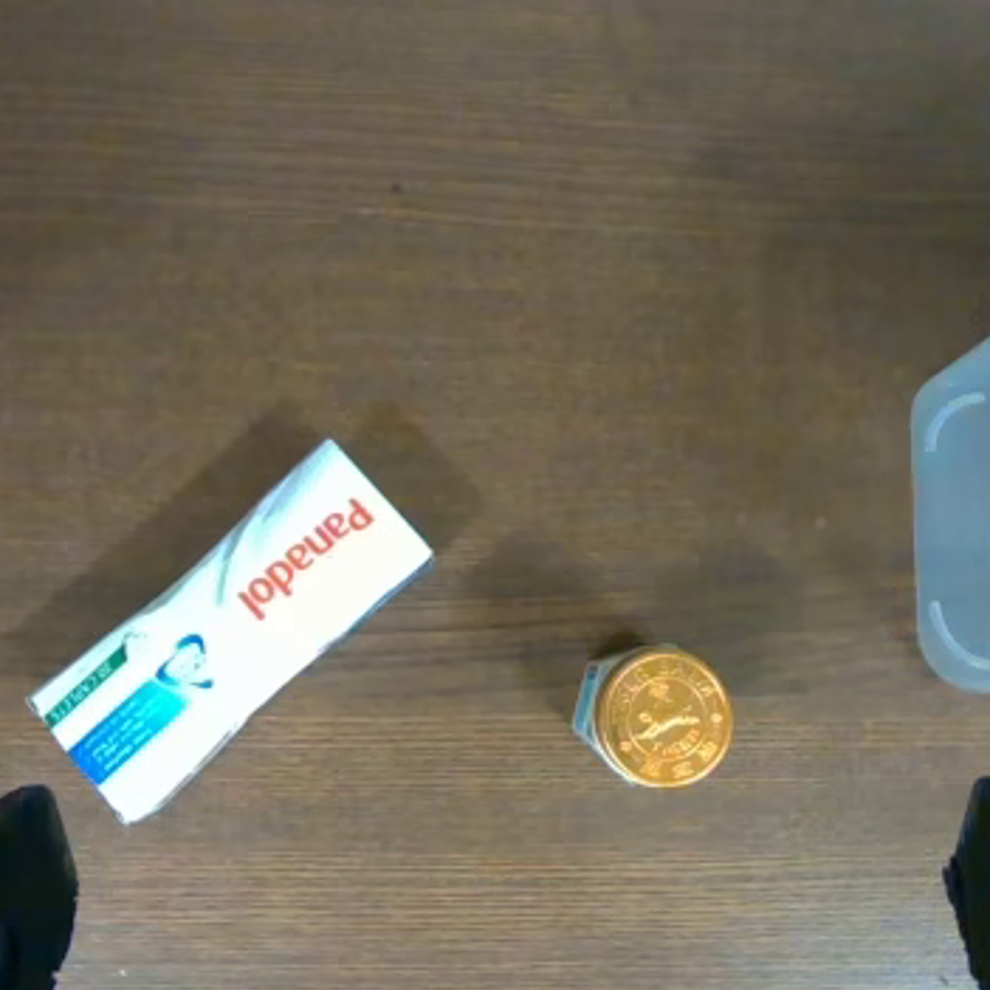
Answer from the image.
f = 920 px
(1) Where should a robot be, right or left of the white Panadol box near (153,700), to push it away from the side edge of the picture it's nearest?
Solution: Left.
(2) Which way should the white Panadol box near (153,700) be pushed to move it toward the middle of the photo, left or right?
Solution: Right.
